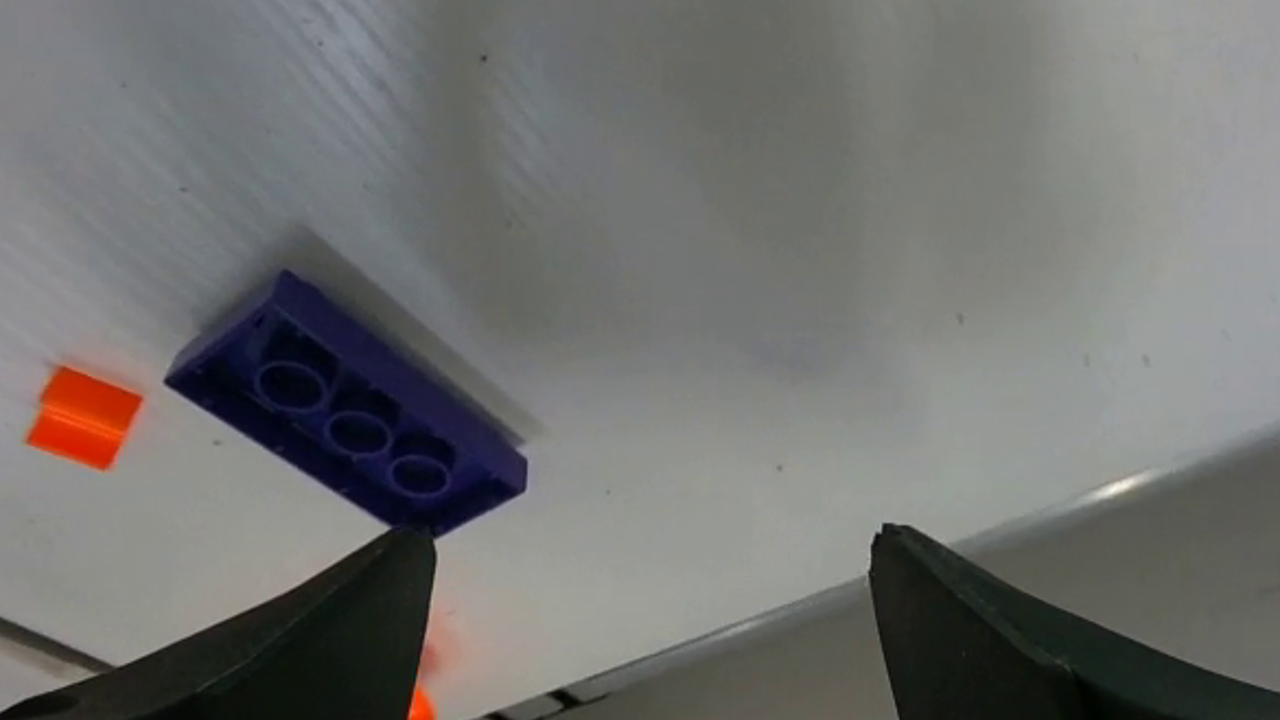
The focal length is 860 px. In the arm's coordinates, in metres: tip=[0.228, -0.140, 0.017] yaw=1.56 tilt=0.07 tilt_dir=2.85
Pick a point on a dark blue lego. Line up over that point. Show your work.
Dark blue lego: pixel (285, 368)
Going straight down, the gripper lands at: (644, 387)
Error right in the image: about -0.066 m
Error up in the image: about 0.015 m
Image right, in the arm's axes = (cos(yaw), sin(yaw)) = (cos(1.56), sin(1.56)) = (0.011, 1.000)
Image up, in the arm's axes = (-sin(yaw), cos(yaw)) = (-1.000, 0.011)
Move = error right * image right + error up * image up = -0.066 * (0.011, 1.000) + 0.015 * (-1.000, 0.011) = (-0.016, -0.066) m
New position = tip + move = (0.228, -0.140) + (-0.016, -0.066) = (0.212, -0.206) m
Distance to move = sqrt((-0.016)^2 + (-0.066)^2) = 0.068 m
Lined up before the move (within 0.02 m)? 0.068 >= 0.02, so no
